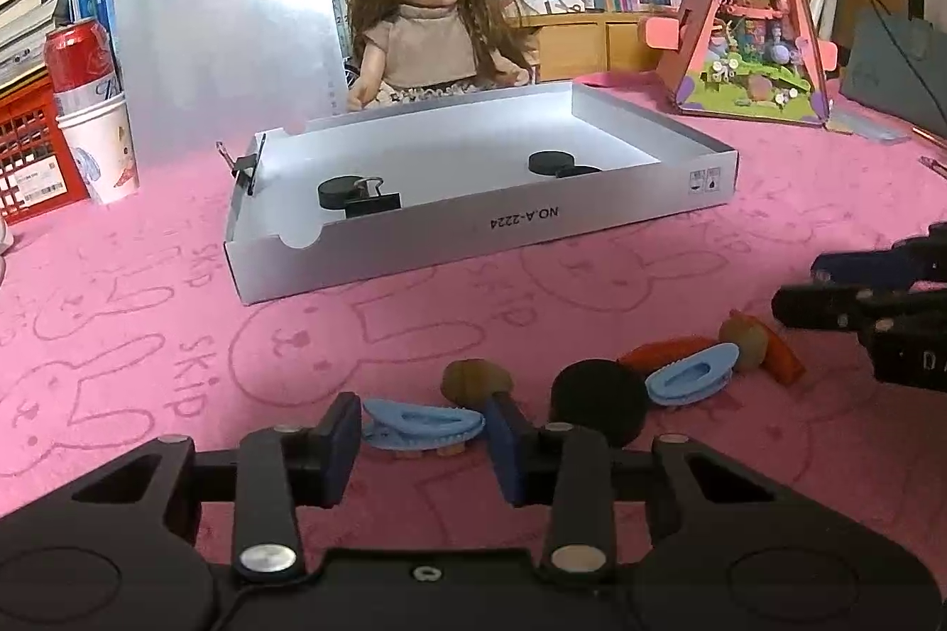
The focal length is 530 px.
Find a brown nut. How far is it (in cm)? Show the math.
Position in the image: (475, 380)
Opposite edges: (442, 379), (513, 389)
Apparent size = √((513 - 442)² + (389 - 379)²) = 72 px
True size ≈ 2.5 cm
Depth = focal length × true size / apparent size = 530 × 2.5 / 72 = 18.4 cm
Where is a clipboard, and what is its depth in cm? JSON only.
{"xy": [223, 8], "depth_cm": 45.2}
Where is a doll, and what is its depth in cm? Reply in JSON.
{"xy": [429, 22], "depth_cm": 48.1}
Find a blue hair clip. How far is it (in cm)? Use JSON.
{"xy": [422, 424], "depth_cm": 16.2}
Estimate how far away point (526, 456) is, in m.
0.10
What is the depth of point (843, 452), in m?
0.14
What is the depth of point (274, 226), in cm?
32.8
